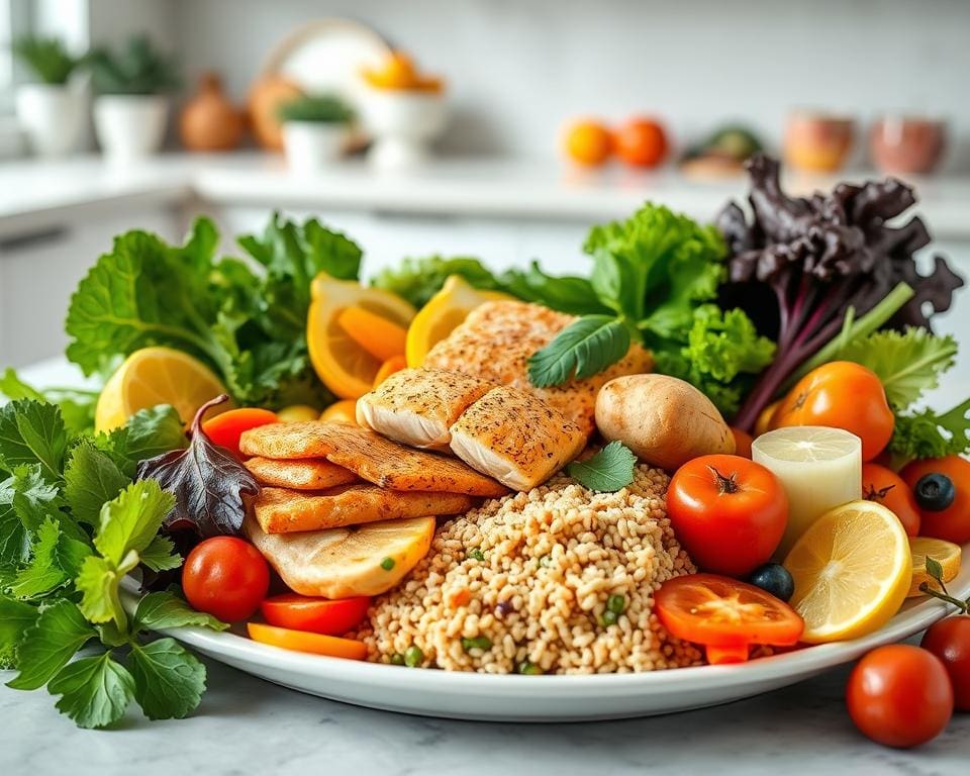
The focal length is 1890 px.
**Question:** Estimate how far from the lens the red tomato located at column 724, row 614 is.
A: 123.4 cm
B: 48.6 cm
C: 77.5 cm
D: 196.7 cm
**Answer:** C: 77.5 cm

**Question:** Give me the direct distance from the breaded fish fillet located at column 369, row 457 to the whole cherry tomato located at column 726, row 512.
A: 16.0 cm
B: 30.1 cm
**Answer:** A: 16.0 cm

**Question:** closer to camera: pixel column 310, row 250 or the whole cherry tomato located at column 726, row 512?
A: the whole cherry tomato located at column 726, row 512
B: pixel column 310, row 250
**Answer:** A: the whole cherry tomato located at column 726, row 512

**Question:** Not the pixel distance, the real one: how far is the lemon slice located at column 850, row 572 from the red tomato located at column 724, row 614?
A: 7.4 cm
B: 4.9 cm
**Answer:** A: 7.4 cm

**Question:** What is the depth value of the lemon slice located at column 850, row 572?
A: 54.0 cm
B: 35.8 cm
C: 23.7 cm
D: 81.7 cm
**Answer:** D: 81.7 cm

